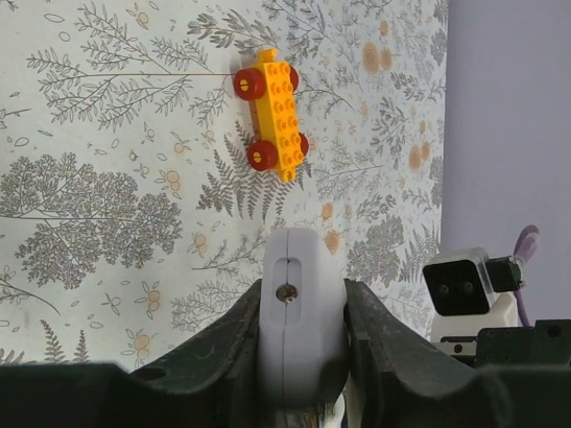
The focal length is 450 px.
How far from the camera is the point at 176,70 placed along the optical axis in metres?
0.367

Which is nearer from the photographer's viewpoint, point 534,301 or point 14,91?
point 14,91

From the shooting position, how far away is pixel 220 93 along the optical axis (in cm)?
40.0

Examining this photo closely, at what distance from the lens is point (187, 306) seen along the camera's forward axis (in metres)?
0.386

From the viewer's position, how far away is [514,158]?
71.4cm

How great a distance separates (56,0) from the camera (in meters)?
0.299

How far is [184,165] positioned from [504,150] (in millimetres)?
570

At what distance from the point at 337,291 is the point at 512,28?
0.756 meters

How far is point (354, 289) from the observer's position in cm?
12.9

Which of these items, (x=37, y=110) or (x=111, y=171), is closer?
(x=37, y=110)

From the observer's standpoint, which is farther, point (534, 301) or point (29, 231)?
point (534, 301)

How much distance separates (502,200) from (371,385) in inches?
29.05

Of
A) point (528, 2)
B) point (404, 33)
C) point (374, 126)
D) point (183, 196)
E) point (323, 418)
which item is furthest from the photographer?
point (528, 2)

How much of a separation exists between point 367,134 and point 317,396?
0.516 meters

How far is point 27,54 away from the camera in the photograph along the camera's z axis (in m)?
0.289

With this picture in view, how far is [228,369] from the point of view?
0.078 m

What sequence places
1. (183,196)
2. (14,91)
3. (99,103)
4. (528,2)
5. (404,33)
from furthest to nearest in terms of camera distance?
(528,2)
(404,33)
(183,196)
(99,103)
(14,91)

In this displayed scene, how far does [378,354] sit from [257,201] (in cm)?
36.2

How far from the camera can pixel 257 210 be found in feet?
1.447

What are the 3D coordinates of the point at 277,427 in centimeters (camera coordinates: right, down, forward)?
(-0.2, 5.0, 10.4)

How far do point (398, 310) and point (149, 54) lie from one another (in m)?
0.508

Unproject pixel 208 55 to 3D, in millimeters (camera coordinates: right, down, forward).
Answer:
(-64, -132, 388)

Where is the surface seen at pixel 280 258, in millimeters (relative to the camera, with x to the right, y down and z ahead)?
(-1, 11, 112)
